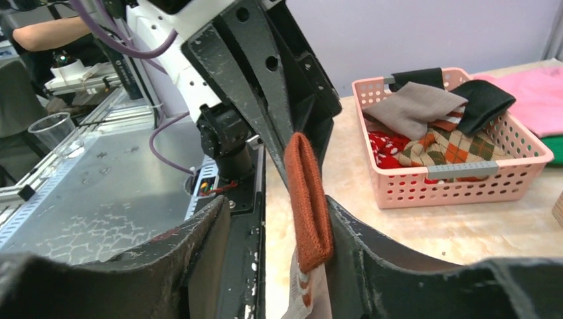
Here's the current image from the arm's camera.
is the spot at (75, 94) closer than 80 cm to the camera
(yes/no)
No
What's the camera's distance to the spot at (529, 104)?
48.9 cm
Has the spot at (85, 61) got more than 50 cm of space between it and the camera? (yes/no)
Yes
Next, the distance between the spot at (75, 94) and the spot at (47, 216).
88.2 cm
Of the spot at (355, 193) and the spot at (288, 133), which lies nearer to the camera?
The spot at (288, 133)
